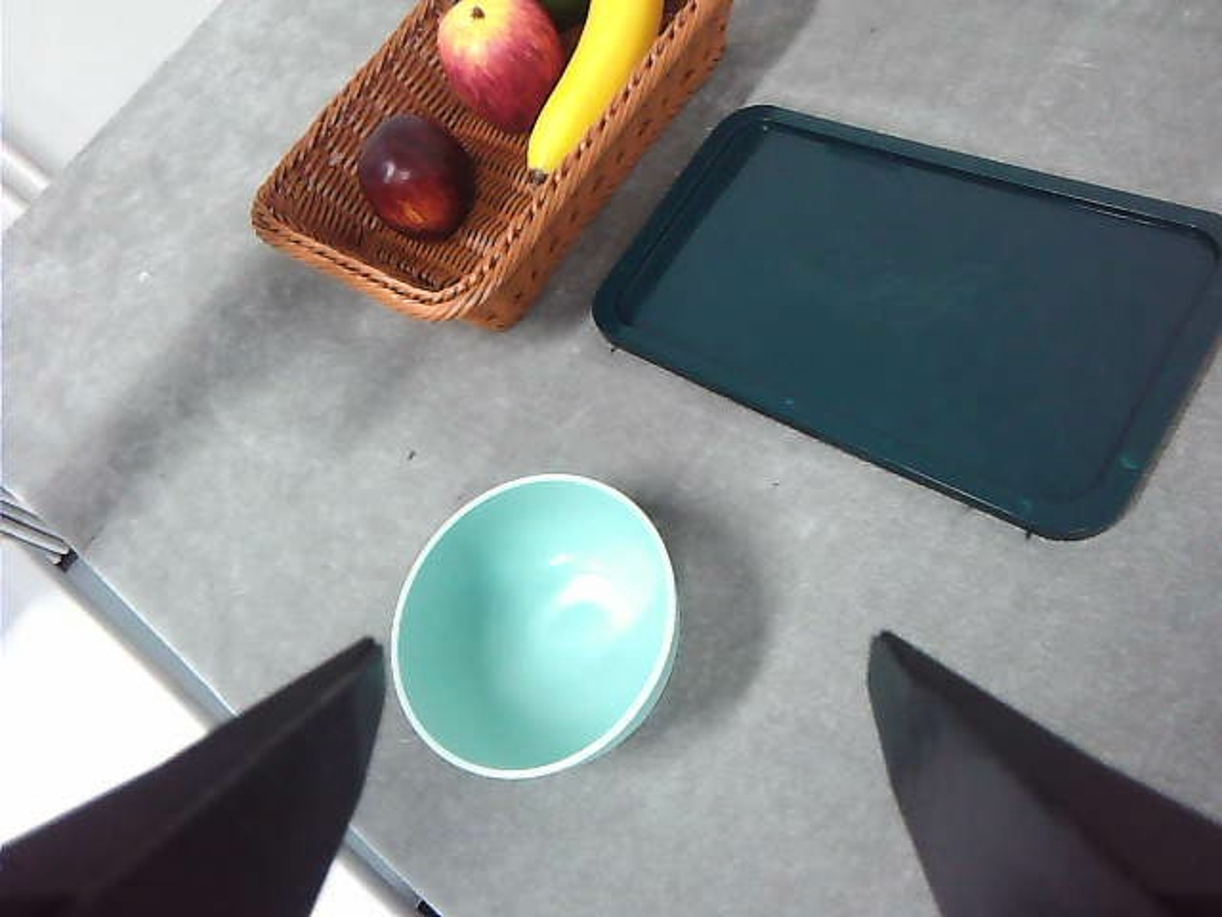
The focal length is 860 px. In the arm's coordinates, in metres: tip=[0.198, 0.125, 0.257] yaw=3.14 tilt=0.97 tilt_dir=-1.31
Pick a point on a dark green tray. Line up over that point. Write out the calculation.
Dark green tray: pixel (917, 308)
Spot straight below the gripper: (852, 857)
Error right in the image: about 0.061 m
Error up in the image: about 0.227 m
Image right, in the arm's axes = (cos(yaw), sin(yaw)) = (cos(3.14), sin(3.14)) = (-1.000, 0.002)
Image up, in the arm's axes = (-sin(yaw), cos(yaw)) = (-0.002, -1.000)
Move = error right * image right + error up * image up = 0.061 * (-1.000, 0.002) + 0.227 * (-0.002, -1.000) = (-0.061, -0.227) m
Goal = tip + move = (0.198, 0.125) + (-0.061, -0.227) = (0.137, -0.102) m
Length of the move = sqrt((-0.061)^2 + (-0.227)^2) = 0.235 m
Lined up before moving (within 0.02 m)? 0.235 >= 0.02, so no
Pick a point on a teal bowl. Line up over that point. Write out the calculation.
Teal bowl: pixel (537, 625)
Spot straight below the gripper: (852, 857)
Error right in the image: about -0.125 m
Error up in the image: about 0.097 m
Image right, in the arm's axes = (cos(yaw), sin(yaw)) = (cos(3.14), sin(3.14)) = (-1.000, 0.002)
Image up, in the arm's axes = (-sin(yaw), cos(yaw)) = (-0.002, -1.000)
Move = error right * image right + error up * image up = -0.125 * (-1.000, 0.002) + 0.097 * (-0.002, -1.000) = (0.125, -0.097) m
Goal = tip + move = (0.198, 0.125) + (0.125, -0.097) = (0.323, 0.028) m
Length of the move = sqrt(0.125^2 + (-0.097)^2) = 0.158 m
Lined up before moving (within 0.02 m)? 0.158 >= 0.02, so no
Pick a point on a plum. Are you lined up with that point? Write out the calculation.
Plum: pixel (413, 176)
Spot straight below the gripper: (852, 857)
Error right in the image: about -0.186 m
Error up in the image: about 0.342 m
Image right, in the arm's axes = (cos(yaw), sin(yaw)) = (cos(3.14), sin(3.14)) = (-1.000, 0.002)
Image up, in the arm's axes = (-sin(yaw), cos(yaw)) = (-0.002, -1.000)
Move = error right * image right + error up * image up = -0.186 * (-1.000, 0.002) + 0.342 * (-0.002, -1.000) = (0.185, -0.342) m
Goal = tip + move = (0.198, 0.125) + (0.185, -0.342) = (0.383, -0.217) m
Length of the move = sqrt(0.185^2 + (-0.342)^2) = 0.389 m
Lined up (within 0.02 m)? 0.389 >= 0.02, so no
